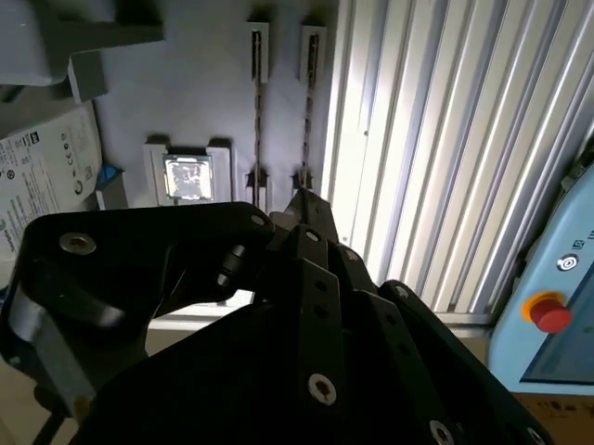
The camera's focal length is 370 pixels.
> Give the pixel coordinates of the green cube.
Not found
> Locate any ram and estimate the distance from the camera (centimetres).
(311, 103), 27 cm
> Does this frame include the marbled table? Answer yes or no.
No
